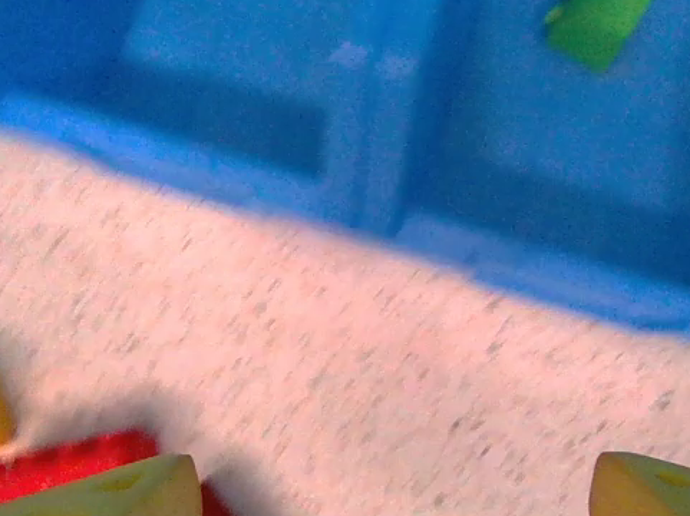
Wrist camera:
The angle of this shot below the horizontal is 80 deg.
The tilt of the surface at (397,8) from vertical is 88 deg.
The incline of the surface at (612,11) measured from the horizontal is 29 deg.
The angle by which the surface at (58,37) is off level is 86 deg.
